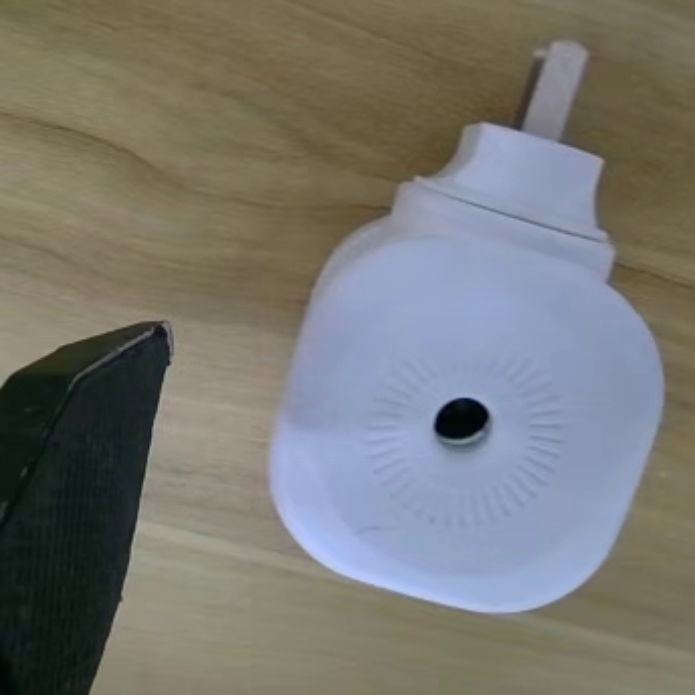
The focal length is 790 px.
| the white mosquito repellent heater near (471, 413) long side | 9.1 cm |
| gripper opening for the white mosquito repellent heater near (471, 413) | 4.7 cm |
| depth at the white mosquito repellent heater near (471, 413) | 10.9 cm |
